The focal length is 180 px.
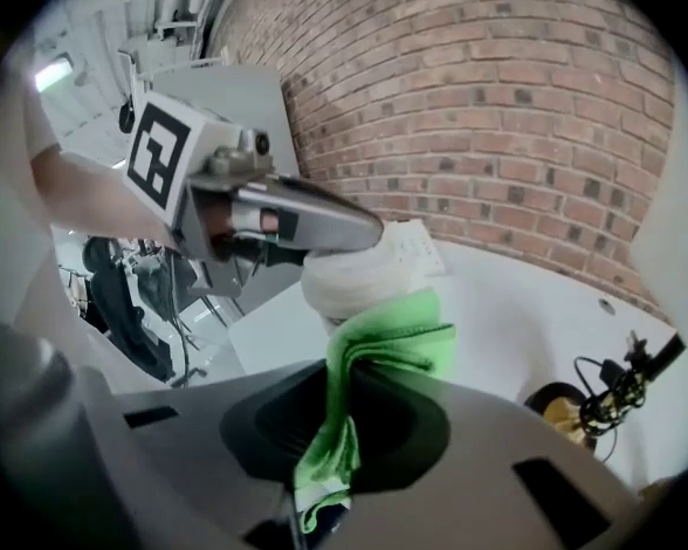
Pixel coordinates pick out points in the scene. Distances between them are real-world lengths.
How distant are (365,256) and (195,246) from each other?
11.9 centimetres

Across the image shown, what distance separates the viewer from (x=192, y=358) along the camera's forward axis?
3.759 feet

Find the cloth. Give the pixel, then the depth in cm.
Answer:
(379, 350), 10.0 cm

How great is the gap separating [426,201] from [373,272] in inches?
19.94

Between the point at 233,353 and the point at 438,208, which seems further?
the point at 233,353

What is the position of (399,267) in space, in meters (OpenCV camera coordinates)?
(0.041, -0.006, 0.126)

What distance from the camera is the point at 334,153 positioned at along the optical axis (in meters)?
0.627

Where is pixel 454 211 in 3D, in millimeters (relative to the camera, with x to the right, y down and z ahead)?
(324, -186, 450)

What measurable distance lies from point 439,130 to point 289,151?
59.8 centimetres

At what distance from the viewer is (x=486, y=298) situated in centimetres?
29.6

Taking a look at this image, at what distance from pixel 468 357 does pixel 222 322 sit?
1.877 meters

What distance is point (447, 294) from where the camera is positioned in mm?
329

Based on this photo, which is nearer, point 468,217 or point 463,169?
point 463,169

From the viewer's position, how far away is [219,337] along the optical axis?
1.354m

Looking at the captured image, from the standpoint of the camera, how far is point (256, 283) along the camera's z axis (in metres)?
0.713

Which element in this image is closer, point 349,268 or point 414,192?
point 349,268

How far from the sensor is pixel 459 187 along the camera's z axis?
0.407m

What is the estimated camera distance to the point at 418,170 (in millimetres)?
460

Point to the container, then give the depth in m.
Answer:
[349,280], 0.109 m
